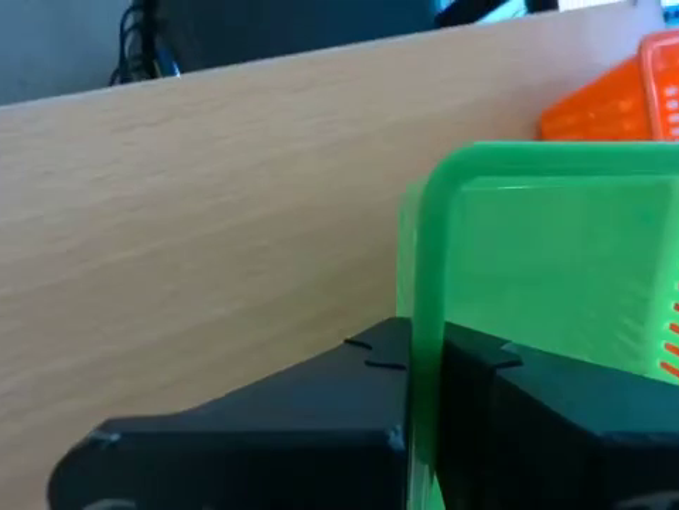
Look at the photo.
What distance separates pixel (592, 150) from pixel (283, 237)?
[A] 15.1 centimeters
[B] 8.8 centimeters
[A] 15.1 centimeters
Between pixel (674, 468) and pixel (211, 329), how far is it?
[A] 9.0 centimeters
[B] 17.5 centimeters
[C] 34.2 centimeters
[B] 17.5 centimeters
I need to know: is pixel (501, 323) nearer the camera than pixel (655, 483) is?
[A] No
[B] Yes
[A] No
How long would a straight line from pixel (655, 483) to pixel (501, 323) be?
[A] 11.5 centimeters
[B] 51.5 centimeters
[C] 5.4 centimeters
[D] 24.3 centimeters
[A] 11.5 centimeters
